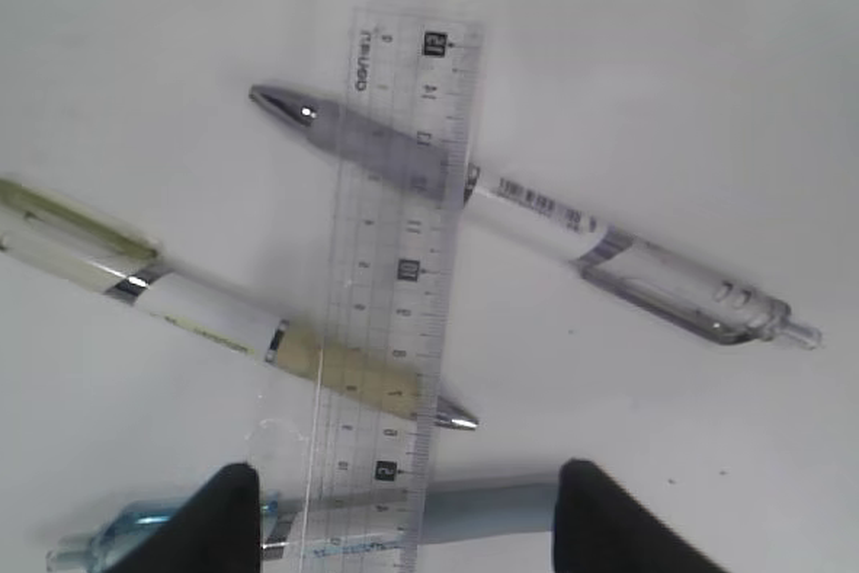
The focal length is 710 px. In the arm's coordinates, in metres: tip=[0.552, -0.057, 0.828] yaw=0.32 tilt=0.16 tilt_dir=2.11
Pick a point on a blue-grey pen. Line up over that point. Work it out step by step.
Blue-grey pen: at (365, 527)
Where the gripper would land: (411, 415)
Error right in the image ≈ -0.011 m
Error up in the image ≈ -0.029 m
Image right, in the arm's axes = (cos(yaw), sin(yaw)) = (cos(0.32), sin(0.32)) = (0.949, 0.315)
Image up, in the arm's axes = (-sin(yaw), cos(yaw)) = (-0.315, 0.949)
Move = error right × image right + error up × image up = -0.011 × (0.949, 0.315) + (-0.029) × (-0.315, 0.949) = (-0.001, -0.031) m
New position = tip + move = (0.552, -0.057) + (-0.001, -0.031) = (0.551, -0.088) m
Length of the move = √((-0.001)² + (-0.031)²) = 0.031 m
Lined up already (within 0.02 m)? 0.031 ≥ 0.02, so no
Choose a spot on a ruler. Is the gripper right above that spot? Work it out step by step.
Ruler: at (387, 349)
Where the gripper would land: (411, 415)
Error right in the image ≈ -0.005 m
Error up in the image ≈ 0.015 m
Image right, in the arm's axes = (cos(yaw), sin(yaw)) = (cos(0.32), sin(0.32)) = (0.949, 0.315)
Image up, in the arm's axes = (-sin(yaw), cos(yaw)) = (-0.315, 0.949)
Move = error right × image right + error up × image up = -0.005 × (0.949, 0.315) + 0.015 × (-0.315, 0.949) = (-0.009, 0.013) m
New position = tip + move = (0.552, -0.057) + (-0.009, 0.013) = (0.543, -0.044) m
Length of the move = √((-0.009)² + 0.013²) = 0.016 m
Lined up (within 0.02 m)? 0.016 < 0.02, so yes
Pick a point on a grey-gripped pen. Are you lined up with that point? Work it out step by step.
Grey-gripped pen: at (539, 218)
Where the gripper would land: (411, 415)
Error right in the image ≈ 0.028 m
Error up in the image ≈ 0.046 m
Image right, in the arm's axes = (cos(yaw), sin(yaw)) = (cos(0.32), sin(0.32)) = (0.949, 0.315)
Image up, in the arm's axes = (-sin(yaw), cos(yaw)) = (-0.315, 0.949)
Move = error right × image right + error up × image up = 0.028 × (0.949, 0.315) + 0.046 × (-0.315, 0.949) = (0.012, 0.052) m
New position = tip + move = (0.552, -0.057) + (0.012, 0.052) = (0.564, -0.005) m
Length of the move = √(0.012² + 0.052²) = 0.053 m
Lined up (within 0.02 m)? 0.053 ≥ 0.02, so no
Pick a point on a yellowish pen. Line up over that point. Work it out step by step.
Yellowish pen: at (205, 313)
Where the gripper would land: (411, 415)
Error right in the image ≈ -0.047 m
Error up in the image ≈ 0.024 m
Image right, in the arm's axes = (cos(yaw), sin(yaw)) = (cos(0.32), sin(0.32)) = (0.949, 0.315)
Image up, in the arm's axes = (-sin(yaw), cos(yaw)) = (-0.315, 0.949)
Move = error right × image right + error up × image up = -0.047 × (0.949, 0.315) + 0.024 × (-0.315, 0.949) = (-0.052, 0.008) m
New position = tip + move = (0.552, -0.057) + (-0.052, 0.008) = (0.500, -0.049) m
Length of the move = √((-0.052)² + 0.008²) = 0.053 m
Lined up already (within 0.02 m)? 0.053 ≥ 0.02, so no
